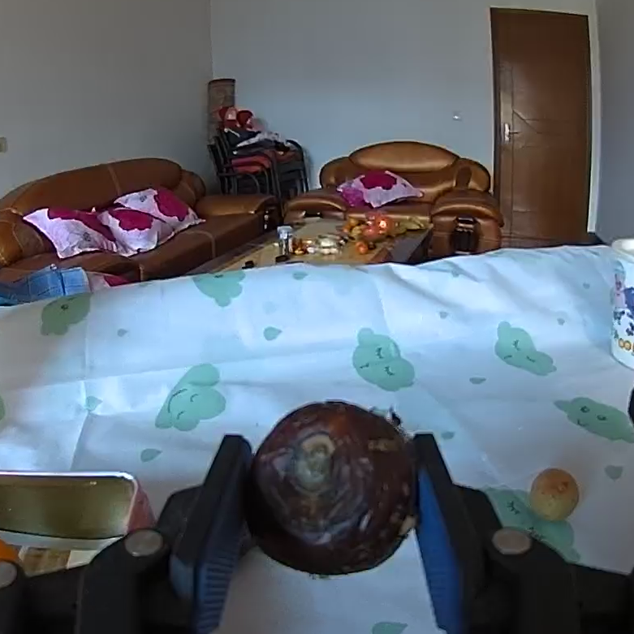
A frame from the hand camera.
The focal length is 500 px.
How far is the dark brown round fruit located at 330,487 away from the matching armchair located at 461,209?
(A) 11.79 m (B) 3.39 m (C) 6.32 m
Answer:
B
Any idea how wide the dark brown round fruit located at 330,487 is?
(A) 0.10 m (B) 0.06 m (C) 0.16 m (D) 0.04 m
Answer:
D
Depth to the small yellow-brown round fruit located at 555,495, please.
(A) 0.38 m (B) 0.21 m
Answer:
B
